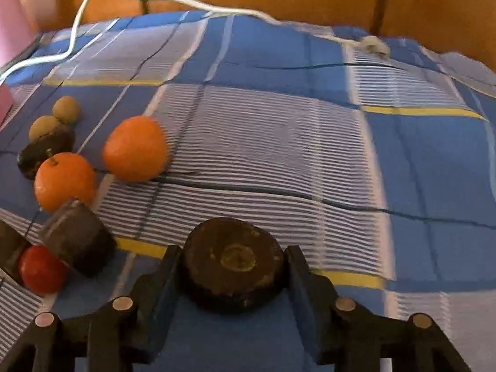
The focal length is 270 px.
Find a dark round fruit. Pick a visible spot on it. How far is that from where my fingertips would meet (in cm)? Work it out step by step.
Where the fingertips would meet: at (235, 254), depth ≈ 12.9 cm
Dark round fruit: at (232, 260), depth ≈ 10.5 cm
Forward = object depth - fingertip depth = 10.5 - 12.9 = -2.4 cm
Right of the fingertips ≈ -0.1 cm
Down from the fingertips ≈ -0.4 cm
Straight-line distance = √(forward² + right² + down²) = √((-2.4)² + (-0.1)² + (-0.4)²) = 2.4 cm
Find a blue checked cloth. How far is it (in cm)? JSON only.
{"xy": [416, 180], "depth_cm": 16.0}
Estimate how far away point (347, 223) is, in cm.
14.1
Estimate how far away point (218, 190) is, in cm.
15.8
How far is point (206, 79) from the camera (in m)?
0.235
